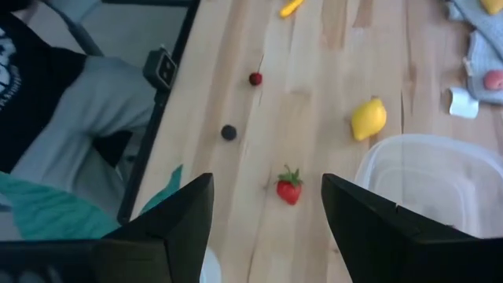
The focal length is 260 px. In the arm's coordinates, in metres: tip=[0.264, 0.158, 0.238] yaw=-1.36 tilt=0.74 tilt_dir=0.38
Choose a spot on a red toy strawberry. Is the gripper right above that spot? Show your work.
Red toy strawberry: at (288, 185)
Going straight down, the gripper lands at: (285, 221)
Error right in the picture: about 0.006 m
Error up in the picture: about 0.042 m
Picture right, in the arm's axes = (cos(yaw), sin(yaw)) = (cos(-1.36), sin(-1.36)) = (0.209, -0.978)
Picture up, in the arm's axes = (-sin(yaw), cos(yaw)) = (0.978, 0.209)
Move = error right * picture right + error up * picture up = 0.006 * (0.209, -0.978) + 0.042 * (0.978, 0.209) = (0.042, 0.003) m
Target = tip + move = (0.264, 0.158) + (0.042, 0.003) = (0.306, 0.161) m
Distance to move = sqrt(0.042^2 + 0.003^2) = 0.042 m
Lined up (within 0.02 m)? 0.042 >= 0.02, so no
